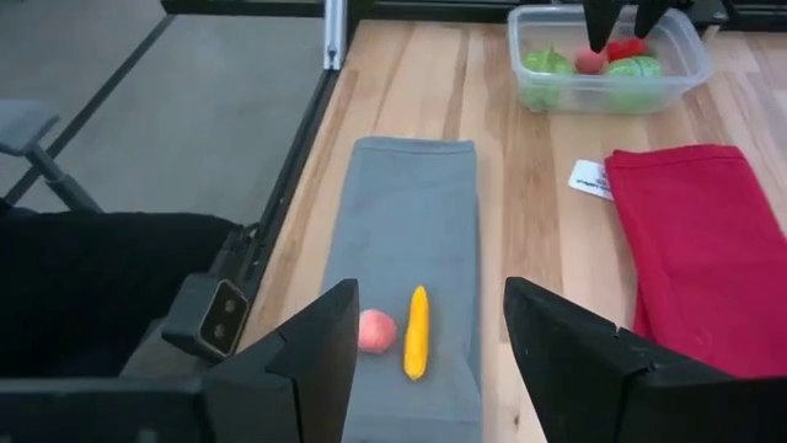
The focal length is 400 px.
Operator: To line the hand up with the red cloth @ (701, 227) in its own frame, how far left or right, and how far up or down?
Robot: Right by 228 mm, down by 55 mm.
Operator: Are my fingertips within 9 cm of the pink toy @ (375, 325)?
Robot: No.
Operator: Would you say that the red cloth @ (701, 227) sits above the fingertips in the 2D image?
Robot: Yes.
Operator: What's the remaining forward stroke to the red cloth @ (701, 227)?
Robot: About 192 mm.
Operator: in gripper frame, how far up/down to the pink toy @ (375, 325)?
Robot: Down by 100 mm.
